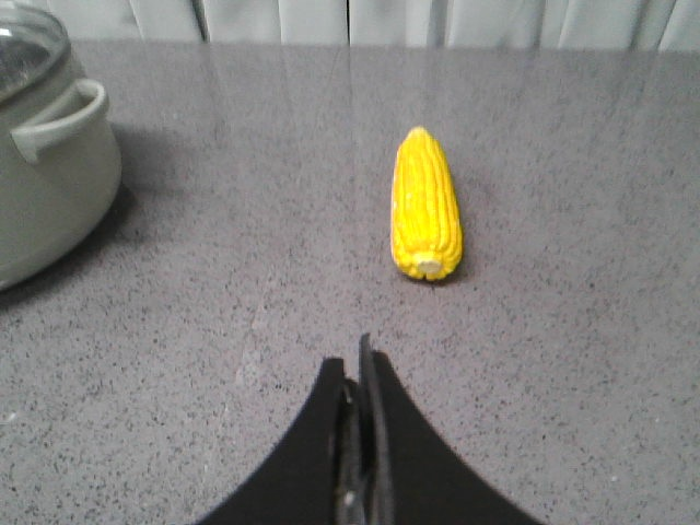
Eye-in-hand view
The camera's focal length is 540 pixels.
**Determine the physical width of the corn. Tell me briefly.**
About 4.8 centimeters, judging by the image.

**The corn is how far from the camera? Tell me briefly.**
Estimated at 37.9 centimeters.

**How far from the camera would you say the pot is? Tell me briefly.**
36.7 centimeters or so.

